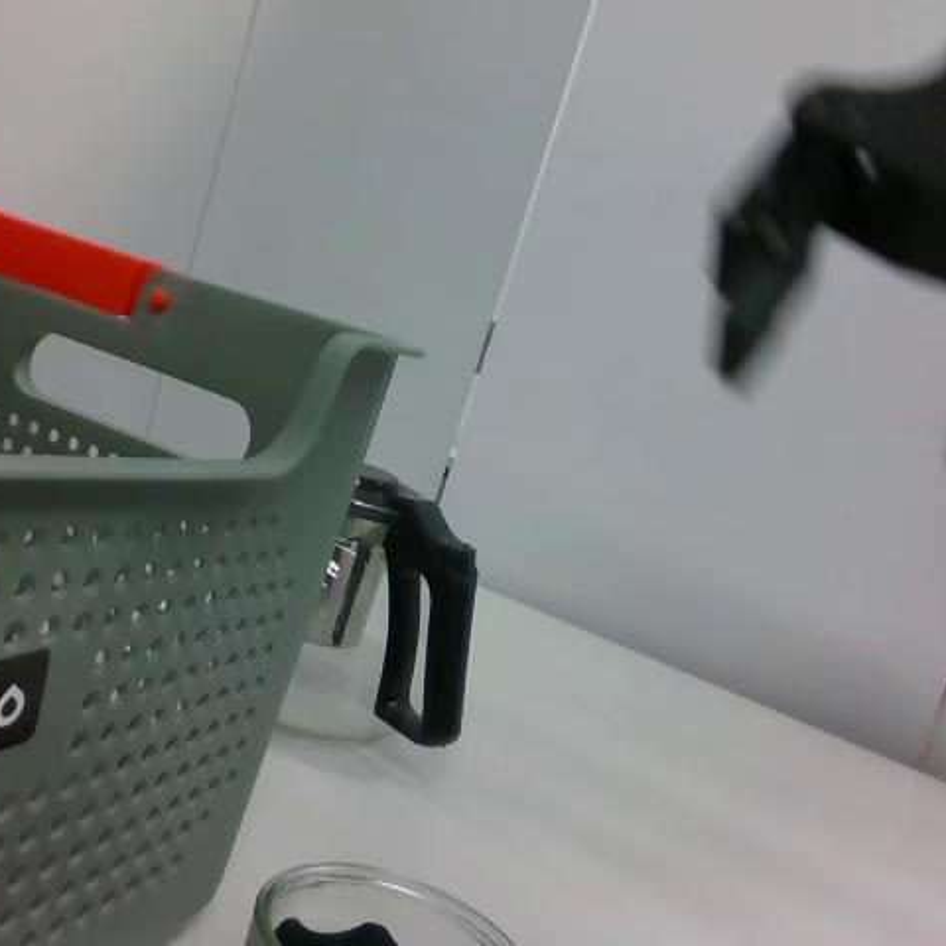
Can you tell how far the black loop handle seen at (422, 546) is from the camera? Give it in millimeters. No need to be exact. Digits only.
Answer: 532
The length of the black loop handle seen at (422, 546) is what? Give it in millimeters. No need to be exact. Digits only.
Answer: 108
